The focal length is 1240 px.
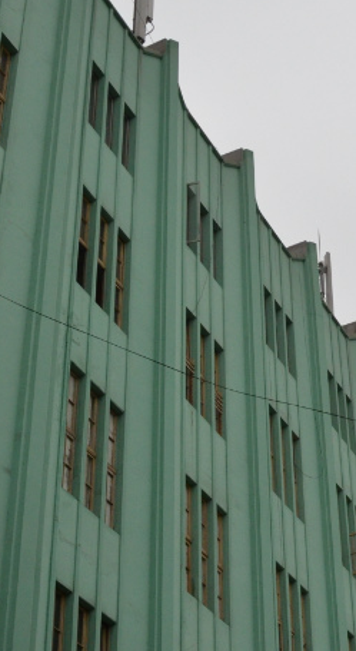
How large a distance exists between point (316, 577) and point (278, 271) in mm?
7604

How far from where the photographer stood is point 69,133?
789 inches

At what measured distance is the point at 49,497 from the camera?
16.7 metres

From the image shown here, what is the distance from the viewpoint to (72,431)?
18.7 meters

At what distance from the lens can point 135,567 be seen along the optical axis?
1918 cm

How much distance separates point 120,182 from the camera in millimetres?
22892

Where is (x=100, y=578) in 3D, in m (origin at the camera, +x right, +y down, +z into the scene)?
(-1.13, 3.73, 18.08)

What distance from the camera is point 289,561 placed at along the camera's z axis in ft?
83.9

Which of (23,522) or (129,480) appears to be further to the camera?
(129,480)

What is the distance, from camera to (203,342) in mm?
24888

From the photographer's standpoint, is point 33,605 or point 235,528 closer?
point 33,605

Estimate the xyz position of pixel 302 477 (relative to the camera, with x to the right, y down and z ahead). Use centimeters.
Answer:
(279, 341, 2789)

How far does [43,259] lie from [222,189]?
409 inches

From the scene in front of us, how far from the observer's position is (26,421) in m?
16.7

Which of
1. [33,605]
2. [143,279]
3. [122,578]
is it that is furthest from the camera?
[143,279]

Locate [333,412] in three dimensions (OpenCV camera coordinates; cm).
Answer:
(391, 220, 3135)

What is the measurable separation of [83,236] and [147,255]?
7.13 ft

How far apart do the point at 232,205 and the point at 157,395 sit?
26.8ft

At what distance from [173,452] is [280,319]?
9.45 metres

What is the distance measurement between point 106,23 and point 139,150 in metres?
2.52

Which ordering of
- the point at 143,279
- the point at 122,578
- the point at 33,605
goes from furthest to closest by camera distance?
the point at 143,279 > the point at 122,578 > the point at 33,605

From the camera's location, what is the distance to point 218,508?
23.1 meters
